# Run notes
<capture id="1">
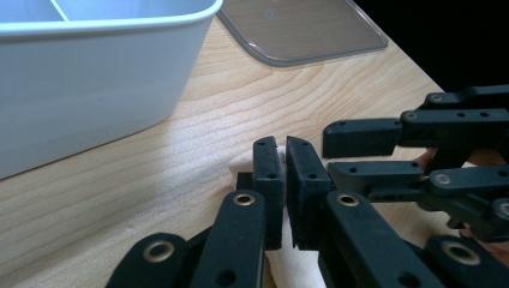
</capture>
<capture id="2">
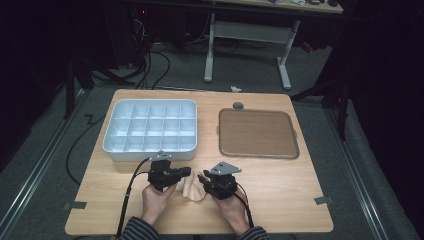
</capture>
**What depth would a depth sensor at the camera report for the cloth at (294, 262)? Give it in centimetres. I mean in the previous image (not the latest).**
11 centimeters.

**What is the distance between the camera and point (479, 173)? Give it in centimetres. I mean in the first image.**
11 centimeters.

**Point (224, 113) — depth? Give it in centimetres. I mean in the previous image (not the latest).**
19 centimeters.

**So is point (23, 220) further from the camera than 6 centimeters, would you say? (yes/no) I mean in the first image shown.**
Yes.

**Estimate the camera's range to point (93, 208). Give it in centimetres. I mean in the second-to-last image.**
12 centimeters.

